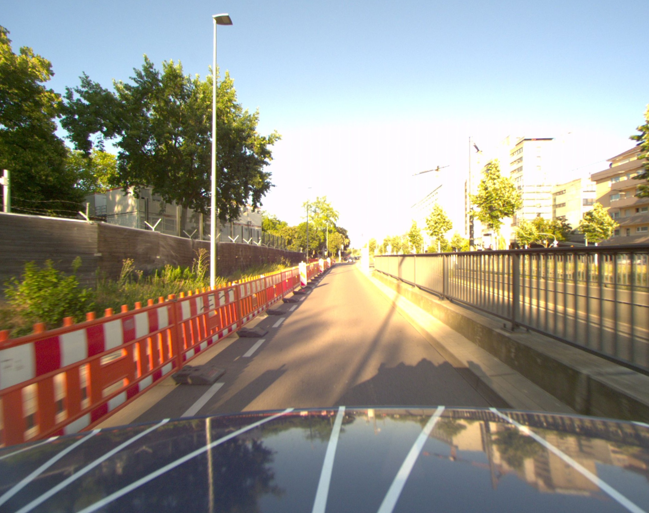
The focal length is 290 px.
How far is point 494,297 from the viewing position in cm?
391

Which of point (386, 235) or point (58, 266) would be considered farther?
point (386, 235)

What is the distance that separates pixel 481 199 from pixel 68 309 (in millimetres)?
17971

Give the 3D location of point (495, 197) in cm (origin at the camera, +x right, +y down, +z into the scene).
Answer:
(966, -330, 1585)

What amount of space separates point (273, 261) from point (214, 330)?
2145 cm

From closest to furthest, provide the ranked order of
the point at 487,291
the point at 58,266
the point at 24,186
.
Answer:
the point at 487,291, the point at 58,266, the point at 24,186

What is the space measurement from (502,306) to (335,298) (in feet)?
26.7

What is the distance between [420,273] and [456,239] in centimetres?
5388

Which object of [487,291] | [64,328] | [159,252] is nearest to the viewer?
[487,291]

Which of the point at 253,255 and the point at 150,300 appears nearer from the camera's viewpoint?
the point at 150,300

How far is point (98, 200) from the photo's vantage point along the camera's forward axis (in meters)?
34.6

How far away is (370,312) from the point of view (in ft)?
27.6

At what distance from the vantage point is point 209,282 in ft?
37.3

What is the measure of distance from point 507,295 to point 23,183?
3645 cm

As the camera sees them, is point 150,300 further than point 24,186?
No

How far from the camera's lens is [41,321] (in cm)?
522

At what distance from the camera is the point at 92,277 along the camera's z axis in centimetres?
710

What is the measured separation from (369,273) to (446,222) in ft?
30.8

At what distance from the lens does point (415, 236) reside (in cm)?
3582

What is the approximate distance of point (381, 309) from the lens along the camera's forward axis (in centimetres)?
881

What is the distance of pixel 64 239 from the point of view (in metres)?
7.41

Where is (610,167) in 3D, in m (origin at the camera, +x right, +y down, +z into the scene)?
(45.66, -14.05, 43.81)

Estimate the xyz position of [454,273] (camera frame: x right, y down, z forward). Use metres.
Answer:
(2.42, 0.32, 5.25)
